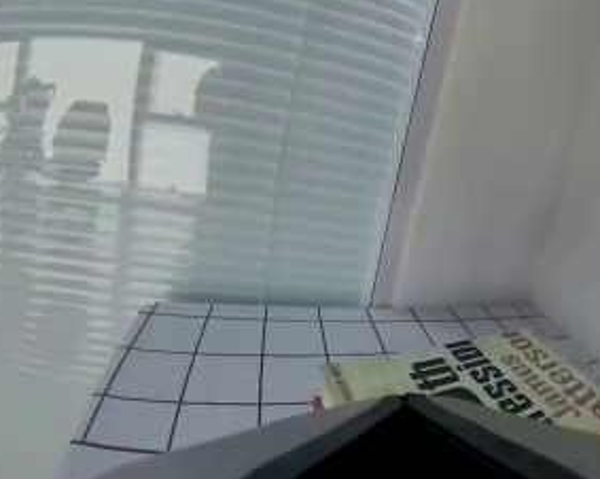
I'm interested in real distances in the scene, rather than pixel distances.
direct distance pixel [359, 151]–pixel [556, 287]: 15.2 inches.
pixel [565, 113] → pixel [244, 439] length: 22.2 inches.
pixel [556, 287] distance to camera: 15.9 inches.
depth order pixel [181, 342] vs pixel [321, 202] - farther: Pixel [321, 202].
